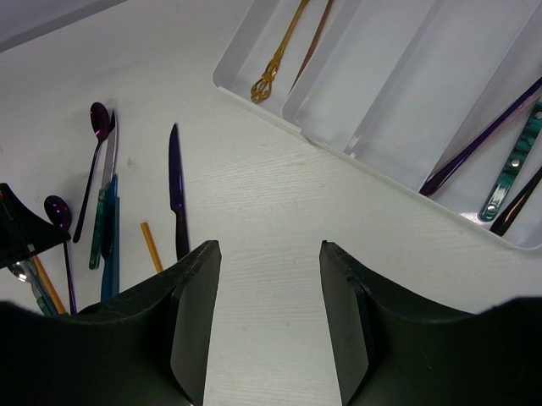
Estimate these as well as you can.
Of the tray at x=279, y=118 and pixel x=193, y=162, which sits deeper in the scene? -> pixel x=193, y=162
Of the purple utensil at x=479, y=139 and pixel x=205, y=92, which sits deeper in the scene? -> pixel x=205, y=92
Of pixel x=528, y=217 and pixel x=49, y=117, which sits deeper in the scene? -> pixel x=49, y=117
